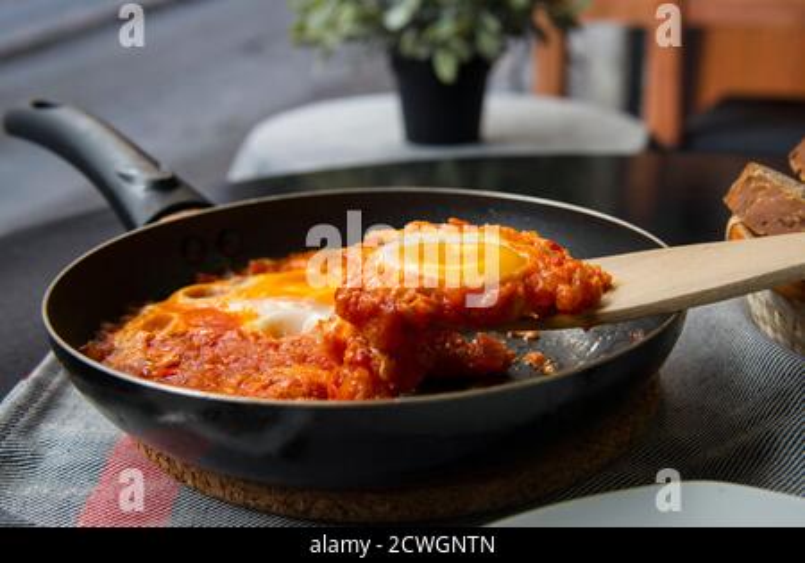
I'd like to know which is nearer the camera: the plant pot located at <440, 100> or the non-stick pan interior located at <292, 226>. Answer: The non-stick pan interior.
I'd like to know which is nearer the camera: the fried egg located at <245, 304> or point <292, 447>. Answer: Point <292, 447>.
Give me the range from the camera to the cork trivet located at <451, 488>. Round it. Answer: 52 centimetres.
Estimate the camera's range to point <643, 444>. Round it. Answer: 56 centimetres.
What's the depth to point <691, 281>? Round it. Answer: 56 centimetres.
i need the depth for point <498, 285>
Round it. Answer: 54 centimetres.
